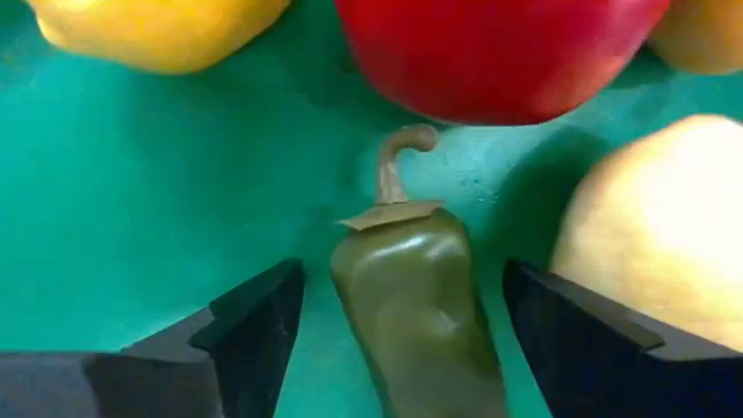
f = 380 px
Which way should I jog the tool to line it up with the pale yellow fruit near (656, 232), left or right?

Right, no doubt.

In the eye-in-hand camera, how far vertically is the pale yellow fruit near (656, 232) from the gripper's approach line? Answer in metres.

Jog 0.025 meters up.

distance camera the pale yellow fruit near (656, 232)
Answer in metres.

0.076 meters from the camera.

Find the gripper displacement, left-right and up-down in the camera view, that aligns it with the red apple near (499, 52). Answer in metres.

0.011 meters to the right and 0.059 meters up in the tool frame.

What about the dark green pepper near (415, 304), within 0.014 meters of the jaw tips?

no

